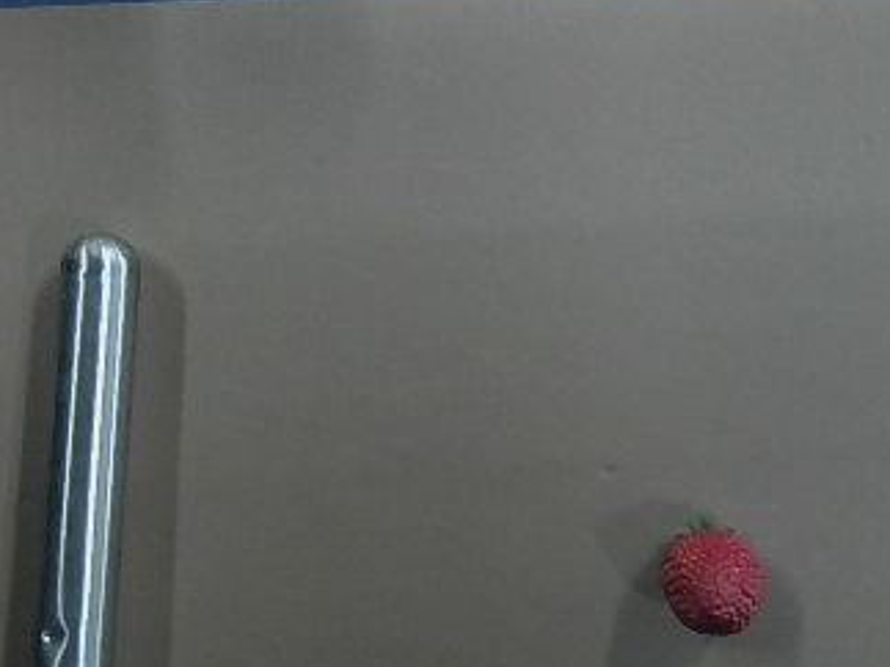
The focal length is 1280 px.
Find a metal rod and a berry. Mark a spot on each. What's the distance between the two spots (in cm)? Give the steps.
Metal rod: pixel (84, 511), depth ≈ 37.8 cm
Berry: pixel (715, 580), depth ≈ 37.3 cm
Gap in the image plane ≈ 18.6 cm
Depth gap = 37.8 - 37.3 = 0.5 cm
Distance = sqrt(gap in the image plane^2 + depth gap^2) = sqrt(18.6^2 + 0.5^2) = 18.6 cm
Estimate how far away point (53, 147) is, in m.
0.400
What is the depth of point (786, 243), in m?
0.401
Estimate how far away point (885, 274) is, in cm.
40.1
